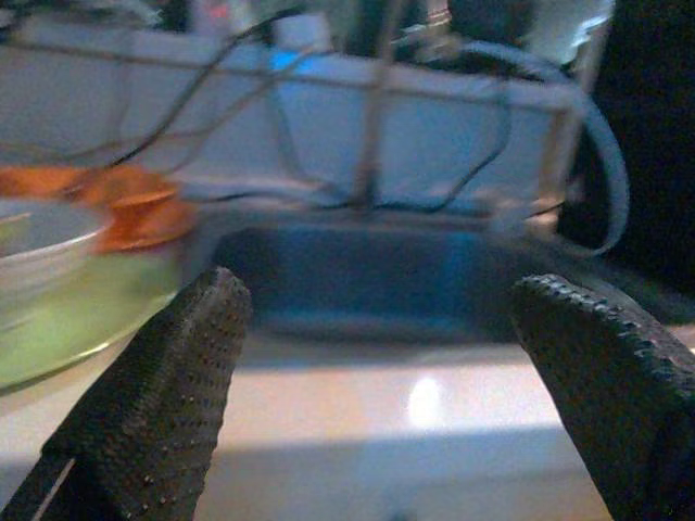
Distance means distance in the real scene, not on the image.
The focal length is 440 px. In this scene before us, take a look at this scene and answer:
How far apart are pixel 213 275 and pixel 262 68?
599 millimetres

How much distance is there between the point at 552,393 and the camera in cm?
8.7

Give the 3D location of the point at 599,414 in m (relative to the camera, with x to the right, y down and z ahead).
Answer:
(0.041, 0.025, 0.071)

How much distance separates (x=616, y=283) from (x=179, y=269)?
508 mm

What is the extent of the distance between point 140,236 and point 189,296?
454 millimetres

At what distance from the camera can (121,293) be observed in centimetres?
34.6

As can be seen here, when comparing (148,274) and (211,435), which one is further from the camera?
(148,274)

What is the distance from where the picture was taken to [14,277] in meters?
0.245

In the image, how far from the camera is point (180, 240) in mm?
513

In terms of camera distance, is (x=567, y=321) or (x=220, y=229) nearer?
(x=567, y=321)

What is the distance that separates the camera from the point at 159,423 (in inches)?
2.43

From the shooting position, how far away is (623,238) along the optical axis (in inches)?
22.55

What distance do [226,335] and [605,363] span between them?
6.9 centimetres

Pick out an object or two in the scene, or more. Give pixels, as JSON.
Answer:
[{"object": "light green plate", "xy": [81, 327]}, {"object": "white bowl", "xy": [38, 232]}]

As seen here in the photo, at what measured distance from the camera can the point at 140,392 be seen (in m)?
0.061

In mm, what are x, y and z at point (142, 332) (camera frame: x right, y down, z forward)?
(-35, 12, 74)

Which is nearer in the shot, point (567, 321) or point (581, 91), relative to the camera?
point (567, 321)

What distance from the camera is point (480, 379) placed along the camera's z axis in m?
0.304
